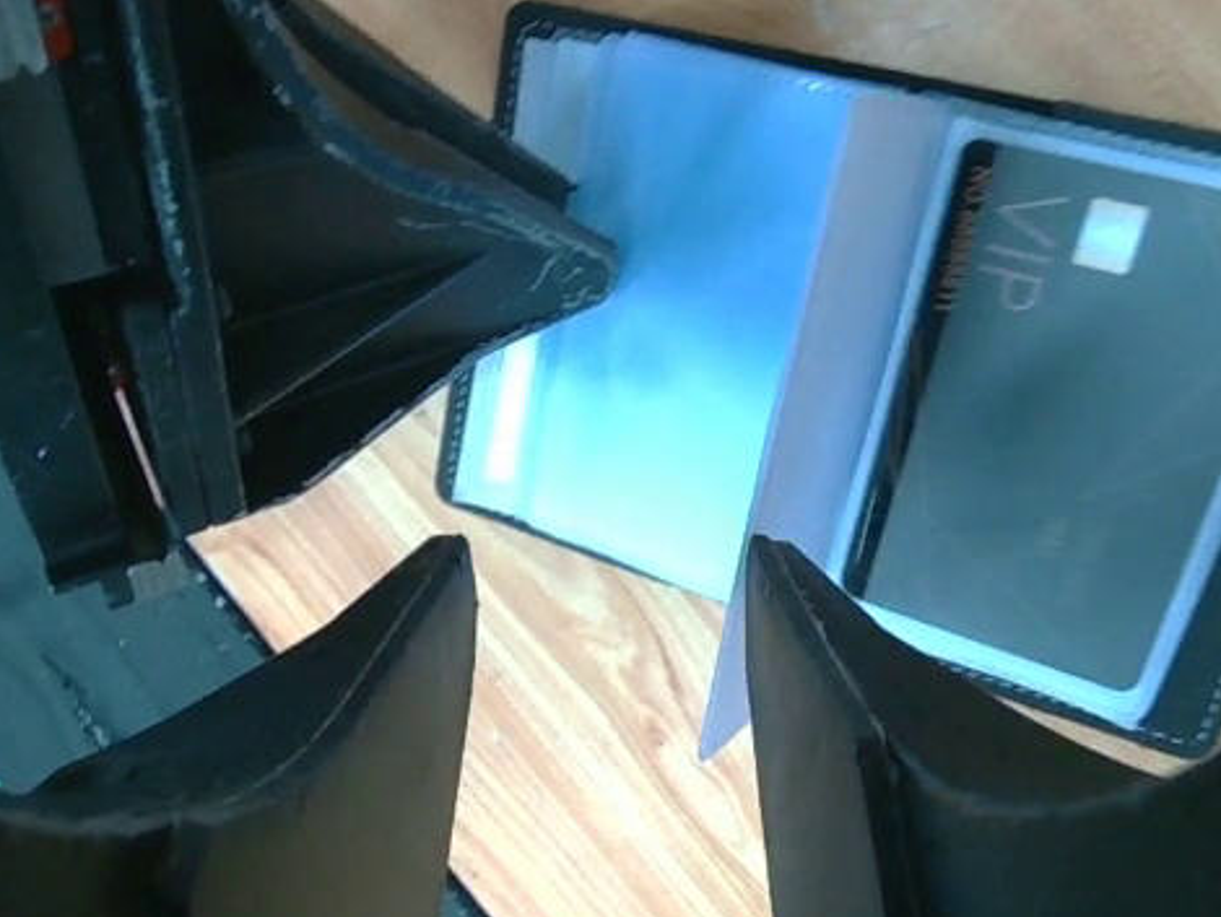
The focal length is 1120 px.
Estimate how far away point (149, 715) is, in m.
0.300
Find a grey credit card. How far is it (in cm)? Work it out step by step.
Position in the image: (1126, 284)
Edge pixels: (1029, 658), (1156, 160)
Size in pixels = √((1156 − 1029)² + (658 − 160)²) = 514 px
Actual size ≈ 8.8 cm
Depth = focal length × actual size / size in pixels = 1120 × 8.8 / 514 = 19.2 cm
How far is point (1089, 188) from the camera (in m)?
0.176
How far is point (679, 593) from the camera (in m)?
0.232
